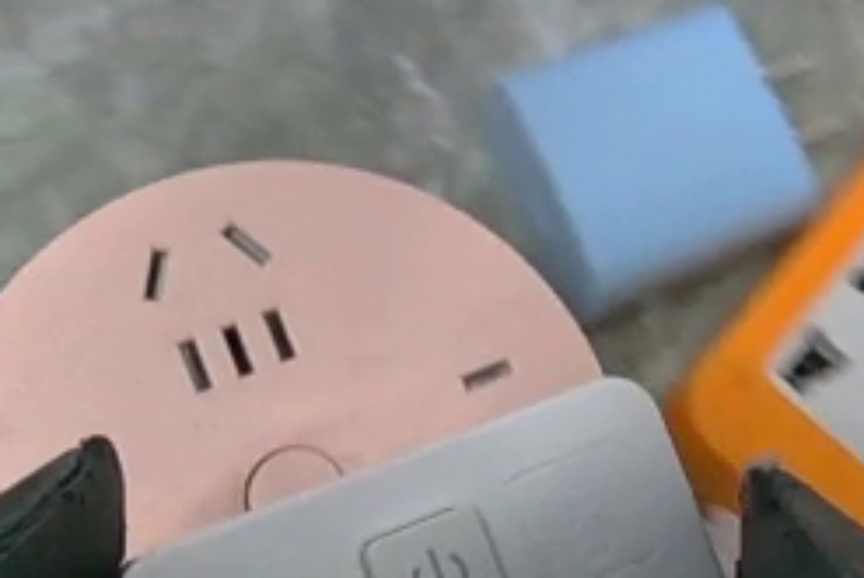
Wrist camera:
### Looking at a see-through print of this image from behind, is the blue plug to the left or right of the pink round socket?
Left

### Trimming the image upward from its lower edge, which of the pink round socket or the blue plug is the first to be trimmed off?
The pink round socket

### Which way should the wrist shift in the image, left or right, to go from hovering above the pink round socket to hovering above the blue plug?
Right

